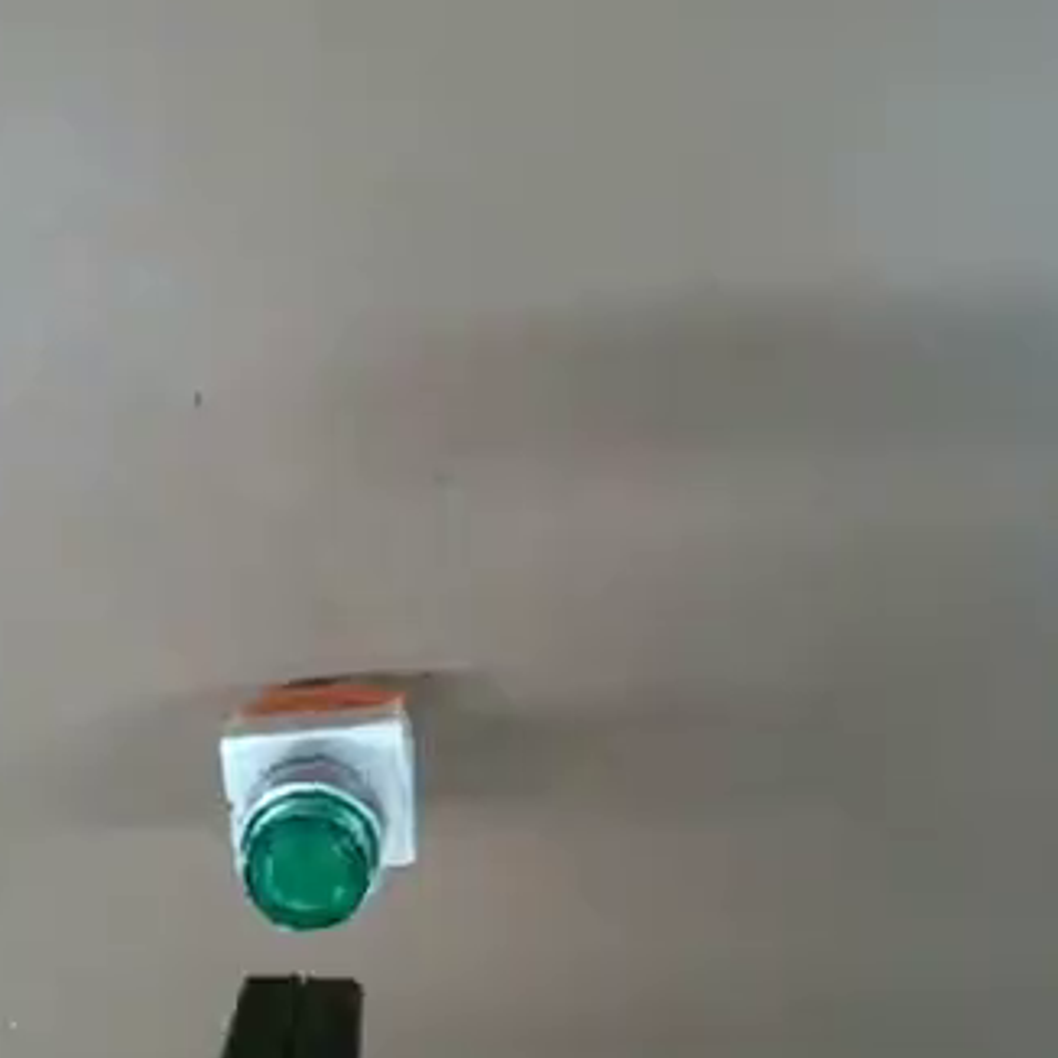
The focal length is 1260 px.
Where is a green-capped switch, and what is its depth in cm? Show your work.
Position in the image: (309, 832)
Edges: (238, 858), (381, 858)
Span in pixels = 381 - 238 = 143 px
Actual span ≈ 2.5 cm
Depth = focal length × actual span / span in pixels = 1260 × 2.5 / 143 = 22.0 cm
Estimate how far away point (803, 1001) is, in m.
0.31
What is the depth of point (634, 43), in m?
0.26
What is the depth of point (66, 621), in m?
0.29
